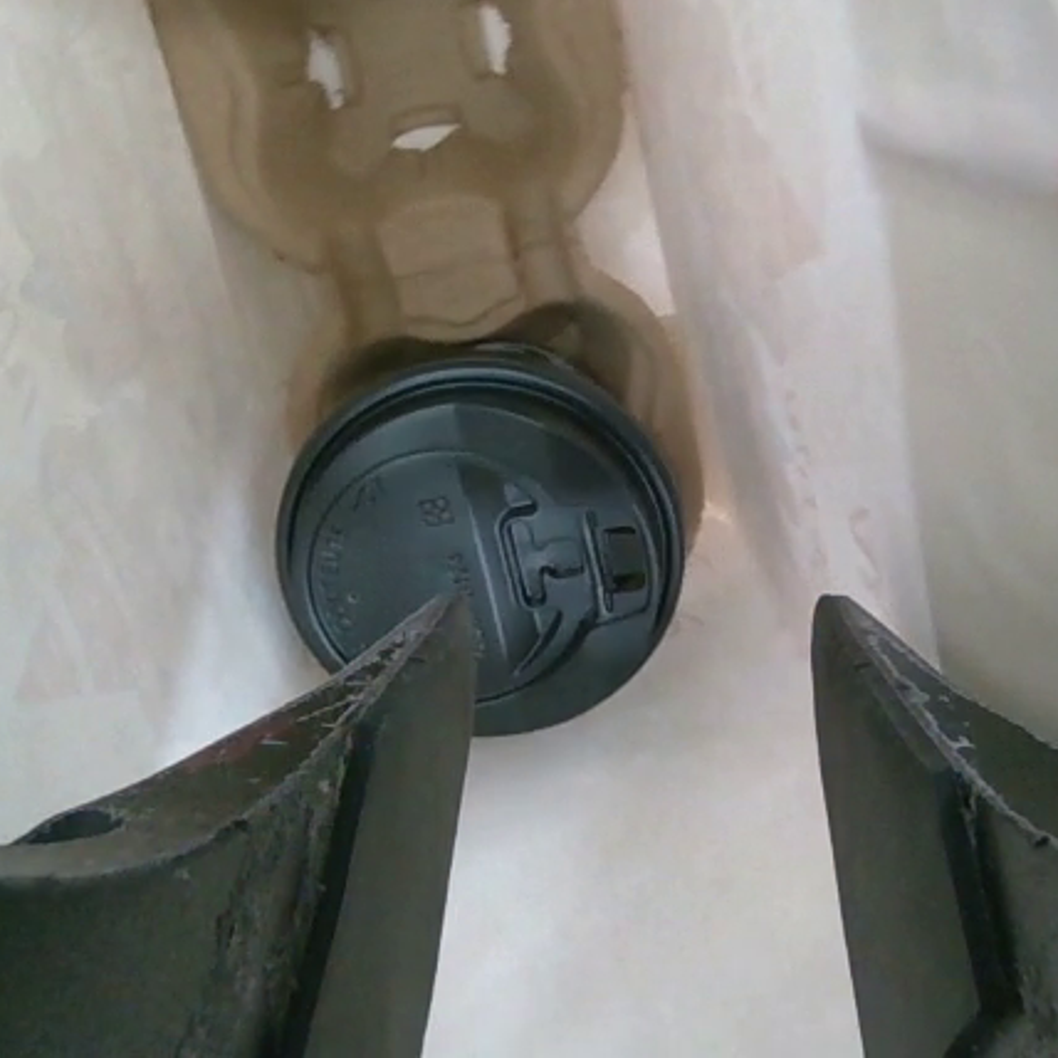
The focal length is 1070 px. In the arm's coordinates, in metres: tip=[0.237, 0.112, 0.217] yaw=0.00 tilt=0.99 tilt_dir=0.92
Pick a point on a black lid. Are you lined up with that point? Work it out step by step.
Black lid: pixel (478, 488)
Going straight down, the gripper lands at: (425, 551)
Gap right in the image ≈ 0.007 m
Gap up in the image ≈ 0.011 m
Image right, in the arm's axes = (cos(yaw), sin(yaw)) = (cos(0.00), sin(0.00)) = (1.000, 0.000)
Image up, in the arm's axes = (-sin(yaw), cos(yaw)) = (0.000, 1.000)
Move = gap right × image right + gap up × image up = 0.007 × (1.000, 0.000) + 0.011 × (0.000, 1.000) = (0.007, 0.011) m
Target = tip + move = (0.237, 0.112) + (0.007, 0.011) = (0.244, 0.123) m
Length of the move = √(0.007² + 0.011²) = 0.013 m
Lined up (within 0.02 m)? 0.013 < 0.02, so yes
